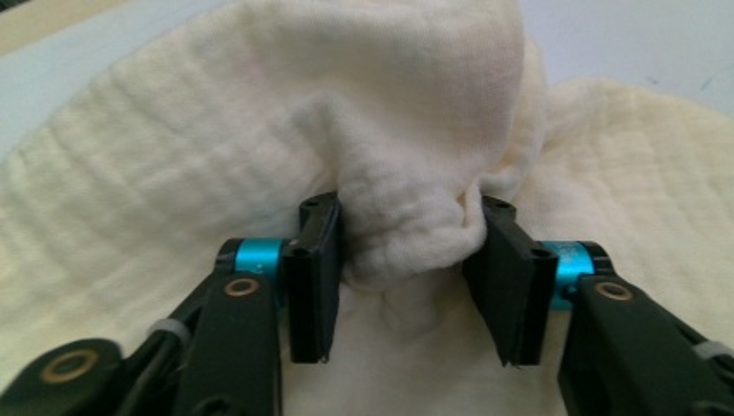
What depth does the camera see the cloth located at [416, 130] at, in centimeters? 9.7
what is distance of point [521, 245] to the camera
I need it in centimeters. 7.4
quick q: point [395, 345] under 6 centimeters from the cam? No
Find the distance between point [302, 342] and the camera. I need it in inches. 2.9
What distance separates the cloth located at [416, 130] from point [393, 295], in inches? 1.6
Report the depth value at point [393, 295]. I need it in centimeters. 9.1
